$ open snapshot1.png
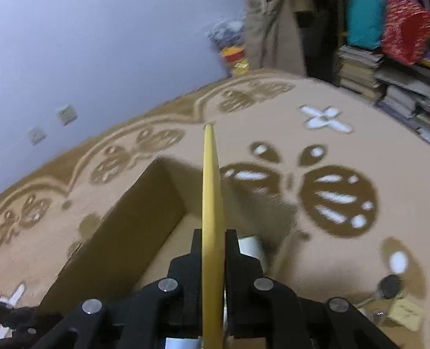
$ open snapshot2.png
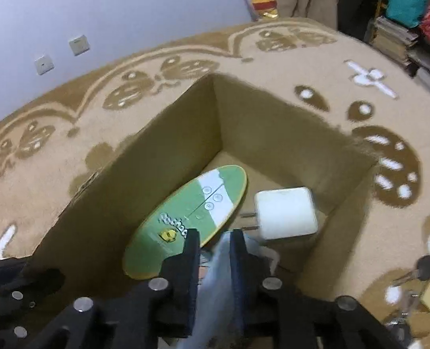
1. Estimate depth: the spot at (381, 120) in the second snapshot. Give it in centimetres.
27.7 cm.
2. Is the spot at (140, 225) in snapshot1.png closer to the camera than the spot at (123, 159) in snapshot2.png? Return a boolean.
False
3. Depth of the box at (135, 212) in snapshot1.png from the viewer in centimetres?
22.9 cm.
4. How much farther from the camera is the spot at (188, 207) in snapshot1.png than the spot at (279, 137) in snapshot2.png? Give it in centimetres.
10.9 cm.
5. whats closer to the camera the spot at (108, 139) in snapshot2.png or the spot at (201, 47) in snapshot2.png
The spot at (108, 139) in snapshot2.png.
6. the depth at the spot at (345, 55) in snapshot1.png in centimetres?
89.5 cm.
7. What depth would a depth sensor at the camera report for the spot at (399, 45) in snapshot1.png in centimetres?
61.0 cm.
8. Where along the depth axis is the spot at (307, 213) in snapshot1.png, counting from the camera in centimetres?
28.8 cm.
